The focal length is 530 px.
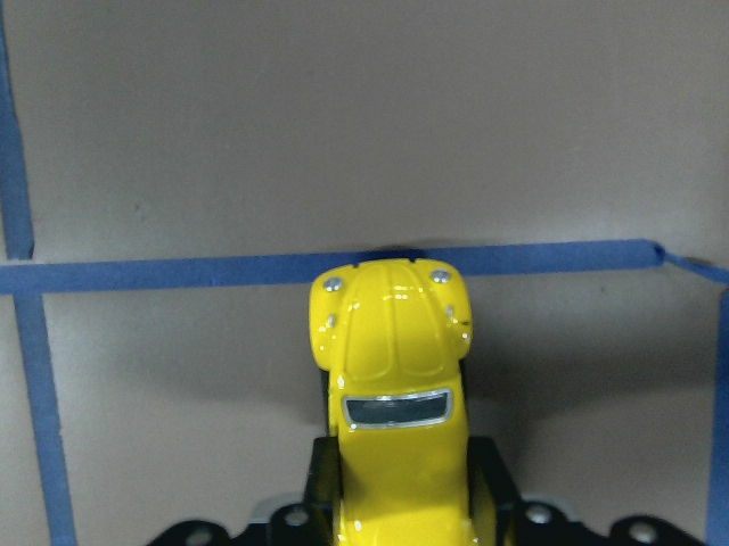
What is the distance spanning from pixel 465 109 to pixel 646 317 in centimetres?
9.5

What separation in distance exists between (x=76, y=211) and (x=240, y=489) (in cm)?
11.4

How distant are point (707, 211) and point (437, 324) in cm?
10.3

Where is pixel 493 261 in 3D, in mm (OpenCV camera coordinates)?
(42, -4, 180)

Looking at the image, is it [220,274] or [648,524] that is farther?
[220,274]

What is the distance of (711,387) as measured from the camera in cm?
18.5

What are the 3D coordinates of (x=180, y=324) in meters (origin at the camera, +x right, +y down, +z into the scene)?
(-0.066, 0.018, 0.184)

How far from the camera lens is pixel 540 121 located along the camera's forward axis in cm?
17.2

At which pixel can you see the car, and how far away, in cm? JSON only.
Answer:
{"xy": [394, 388], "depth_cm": 14.9}

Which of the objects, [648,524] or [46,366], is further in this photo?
[46,366]

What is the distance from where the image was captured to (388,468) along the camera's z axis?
146 millimetres

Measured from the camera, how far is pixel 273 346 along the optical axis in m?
0.185

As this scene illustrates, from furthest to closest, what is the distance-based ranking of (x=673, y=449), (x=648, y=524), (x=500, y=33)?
(x=673, y=449) > (x=500, y=33) > (x=648, y=524)

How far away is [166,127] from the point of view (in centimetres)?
17.4

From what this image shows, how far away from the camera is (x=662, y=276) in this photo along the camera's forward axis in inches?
7.07

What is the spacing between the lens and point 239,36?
17.0 centimetres

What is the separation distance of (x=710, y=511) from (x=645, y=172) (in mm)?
127

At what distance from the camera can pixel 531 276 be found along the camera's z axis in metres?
0.180
